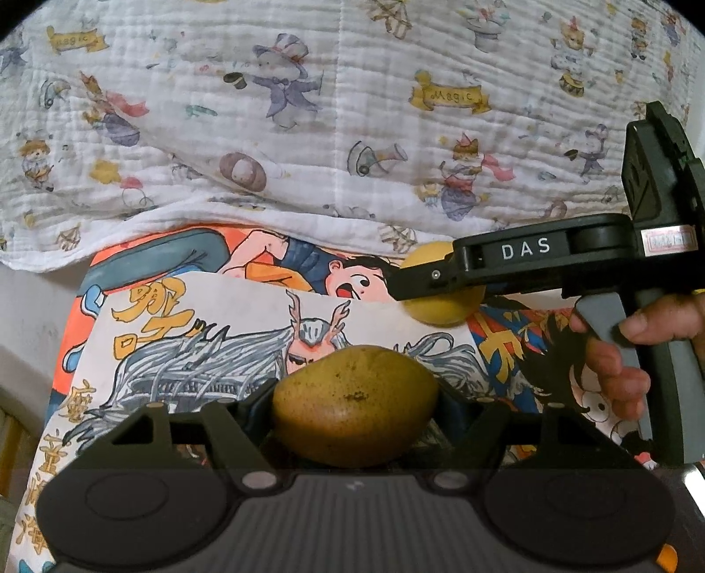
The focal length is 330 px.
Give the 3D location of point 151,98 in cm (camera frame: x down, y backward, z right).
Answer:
(-15.6, -17.3, -15.4)

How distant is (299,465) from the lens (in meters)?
0.14

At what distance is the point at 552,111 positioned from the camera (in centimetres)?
22.3

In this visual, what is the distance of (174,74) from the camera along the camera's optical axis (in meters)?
0.17

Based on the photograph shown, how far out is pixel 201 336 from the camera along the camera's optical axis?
6.98 inches

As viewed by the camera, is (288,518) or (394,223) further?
(394,223)

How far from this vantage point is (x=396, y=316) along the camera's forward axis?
0.23 m

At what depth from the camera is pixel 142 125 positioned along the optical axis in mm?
185

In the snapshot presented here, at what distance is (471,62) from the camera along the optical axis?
192mm

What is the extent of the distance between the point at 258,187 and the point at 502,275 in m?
0.19

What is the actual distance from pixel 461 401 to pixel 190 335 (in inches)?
5.96

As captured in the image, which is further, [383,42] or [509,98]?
[509,98]

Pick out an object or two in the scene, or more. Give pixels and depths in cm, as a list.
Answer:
- brown-green mango [355,408]: 11.4 cm
- white printed blanket [309,110]: 20.5 cm

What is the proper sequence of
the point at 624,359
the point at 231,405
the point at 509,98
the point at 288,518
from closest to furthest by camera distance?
the point at 288,518 < the point at 231,405 < the point at 624,359 < the point at 509,98

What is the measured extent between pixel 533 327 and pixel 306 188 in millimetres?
219

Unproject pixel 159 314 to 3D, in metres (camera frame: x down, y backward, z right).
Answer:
(0.006, -0.178, -0.123)

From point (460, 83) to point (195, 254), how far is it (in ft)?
0.80

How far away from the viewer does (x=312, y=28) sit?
0.16m
